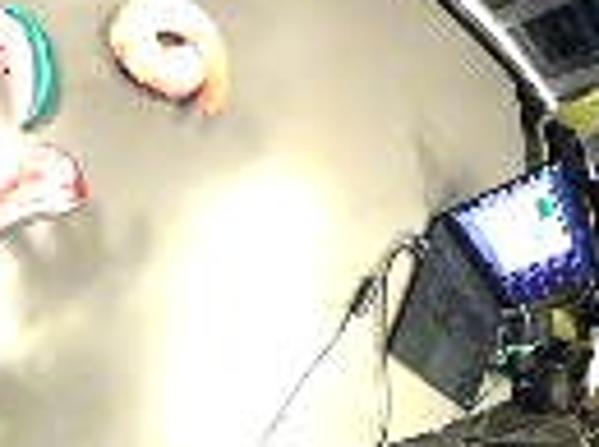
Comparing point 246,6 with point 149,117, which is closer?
point 149,117

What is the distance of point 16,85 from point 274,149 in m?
0.295

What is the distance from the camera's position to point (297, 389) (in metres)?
0.412

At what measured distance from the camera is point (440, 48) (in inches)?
28.03

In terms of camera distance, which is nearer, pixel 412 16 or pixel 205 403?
pixel 205 403

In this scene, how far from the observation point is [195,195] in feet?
1.182

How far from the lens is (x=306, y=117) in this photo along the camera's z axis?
0.466 meters

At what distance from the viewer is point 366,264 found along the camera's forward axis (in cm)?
50.5

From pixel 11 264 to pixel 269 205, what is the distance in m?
0.290

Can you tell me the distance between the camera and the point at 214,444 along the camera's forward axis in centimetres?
34.1

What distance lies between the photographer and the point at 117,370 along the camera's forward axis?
0.289 m

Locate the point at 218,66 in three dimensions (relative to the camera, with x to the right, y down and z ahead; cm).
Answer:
(-8.1, -17.2, 35.3)

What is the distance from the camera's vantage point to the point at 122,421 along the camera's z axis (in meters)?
0.284

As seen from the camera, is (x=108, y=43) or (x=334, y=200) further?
(x=334, y=200)

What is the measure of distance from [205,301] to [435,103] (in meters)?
0.578

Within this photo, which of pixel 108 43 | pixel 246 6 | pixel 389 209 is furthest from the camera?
pixel 389 209

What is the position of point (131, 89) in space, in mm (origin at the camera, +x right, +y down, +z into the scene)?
(-173, -147, 327)

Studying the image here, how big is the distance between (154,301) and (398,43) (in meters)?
0.612

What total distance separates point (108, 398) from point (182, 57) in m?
0.361

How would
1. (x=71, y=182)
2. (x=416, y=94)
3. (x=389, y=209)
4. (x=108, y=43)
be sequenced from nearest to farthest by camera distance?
(x=71, y=182) < (x=108, y=43) < (x=389, y=209) < (x=416, y=94)

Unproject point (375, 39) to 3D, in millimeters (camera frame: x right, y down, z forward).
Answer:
(145, -320, 579)

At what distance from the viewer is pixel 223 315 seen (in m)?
0.365

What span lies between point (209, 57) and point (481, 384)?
0.804 meters
